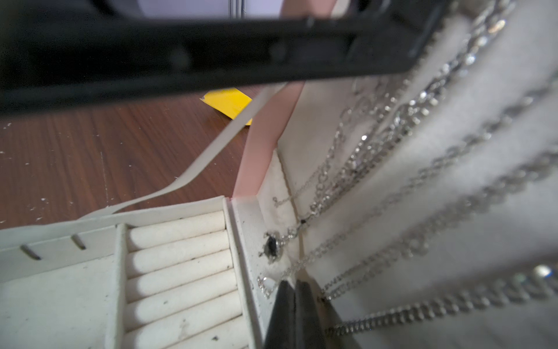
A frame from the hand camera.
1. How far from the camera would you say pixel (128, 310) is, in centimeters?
11 cm.
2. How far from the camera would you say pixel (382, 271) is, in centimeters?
7 cm.
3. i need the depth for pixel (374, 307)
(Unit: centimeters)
7 cm.
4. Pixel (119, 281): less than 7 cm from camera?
No.
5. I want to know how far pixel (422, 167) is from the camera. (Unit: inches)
2 in.
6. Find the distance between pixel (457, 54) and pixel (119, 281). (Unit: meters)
0.18 m.
